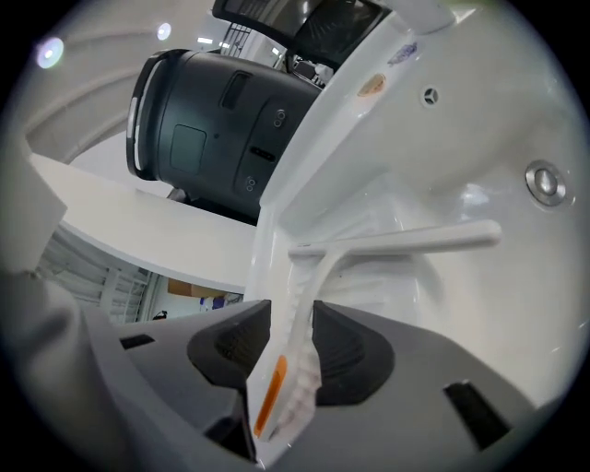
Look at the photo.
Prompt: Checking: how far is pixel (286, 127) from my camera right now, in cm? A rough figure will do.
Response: roughly 36 cm

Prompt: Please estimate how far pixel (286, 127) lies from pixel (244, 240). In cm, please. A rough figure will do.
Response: roughly 40 cm

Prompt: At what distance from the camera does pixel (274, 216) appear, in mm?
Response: roughly 285 mm

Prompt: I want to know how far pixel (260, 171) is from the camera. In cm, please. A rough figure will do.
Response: roughly 44 cm

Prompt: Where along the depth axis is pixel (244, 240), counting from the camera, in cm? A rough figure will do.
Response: roughly 49 cm

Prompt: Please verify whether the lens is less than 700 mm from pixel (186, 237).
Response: yes

